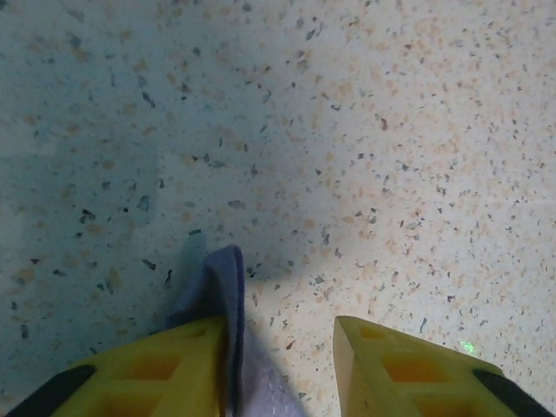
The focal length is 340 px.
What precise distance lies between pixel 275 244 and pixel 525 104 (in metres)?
0.145

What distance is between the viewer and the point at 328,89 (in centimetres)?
10.7

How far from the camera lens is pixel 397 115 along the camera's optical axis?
0.122 meters

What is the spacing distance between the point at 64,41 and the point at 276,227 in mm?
69

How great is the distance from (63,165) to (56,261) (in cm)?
2.2

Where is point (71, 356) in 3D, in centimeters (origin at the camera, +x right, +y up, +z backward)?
(-4.9, -3.5, -7.9)

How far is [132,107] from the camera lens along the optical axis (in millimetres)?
82

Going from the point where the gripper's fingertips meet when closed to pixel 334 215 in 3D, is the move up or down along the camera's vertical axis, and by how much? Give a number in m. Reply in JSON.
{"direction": "up", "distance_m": 0.032}

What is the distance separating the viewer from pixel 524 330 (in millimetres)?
173

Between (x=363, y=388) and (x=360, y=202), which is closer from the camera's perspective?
(x=363, y=388)

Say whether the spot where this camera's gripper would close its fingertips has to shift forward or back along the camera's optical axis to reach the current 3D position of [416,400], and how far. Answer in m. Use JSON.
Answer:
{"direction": "back", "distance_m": 0.035}

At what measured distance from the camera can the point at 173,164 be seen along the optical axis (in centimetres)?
8.7

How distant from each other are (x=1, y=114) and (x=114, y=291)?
0.149ft

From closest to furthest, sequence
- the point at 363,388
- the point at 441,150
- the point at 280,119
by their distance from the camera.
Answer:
the point at 363,388
the point at 280,119
the point at 441,150

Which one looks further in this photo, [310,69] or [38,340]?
[310,69]

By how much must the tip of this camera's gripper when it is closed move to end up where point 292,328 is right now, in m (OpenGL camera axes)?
(0.003, -0.004, -0.014)

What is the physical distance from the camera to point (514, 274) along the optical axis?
0.542ft

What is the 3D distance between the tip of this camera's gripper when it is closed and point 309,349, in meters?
0.023

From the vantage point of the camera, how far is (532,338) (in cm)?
17.7

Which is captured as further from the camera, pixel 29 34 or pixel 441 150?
pixel 441 150

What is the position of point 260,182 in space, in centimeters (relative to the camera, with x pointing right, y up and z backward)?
(-0.5, 0.7, -9.8)

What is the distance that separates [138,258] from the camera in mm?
84

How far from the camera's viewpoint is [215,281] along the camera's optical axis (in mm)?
89

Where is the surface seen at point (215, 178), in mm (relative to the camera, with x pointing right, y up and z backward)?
(-17, 8, -92)

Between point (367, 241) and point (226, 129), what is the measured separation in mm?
62

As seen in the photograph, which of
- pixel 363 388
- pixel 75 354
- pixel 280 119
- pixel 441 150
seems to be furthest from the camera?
pixel 441 150

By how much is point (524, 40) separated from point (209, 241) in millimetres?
171
